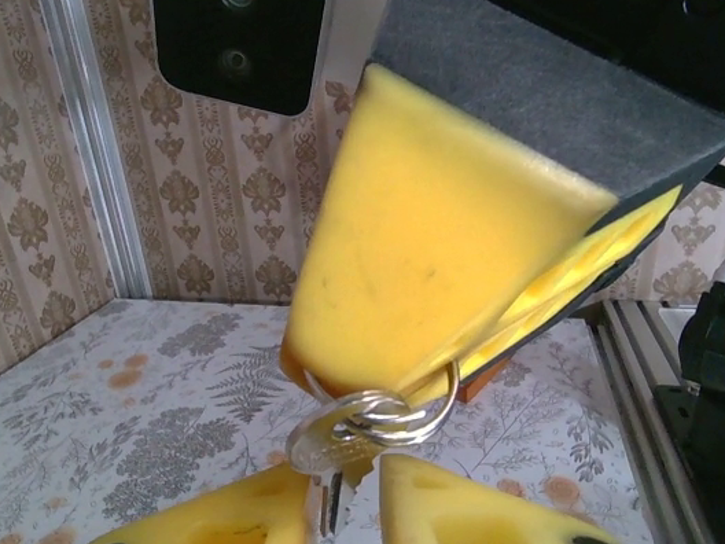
<question>Point to a small silver metal key.</question>
<answer>column 337, row 444</answer>
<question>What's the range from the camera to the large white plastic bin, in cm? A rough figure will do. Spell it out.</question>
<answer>not in view</answer>
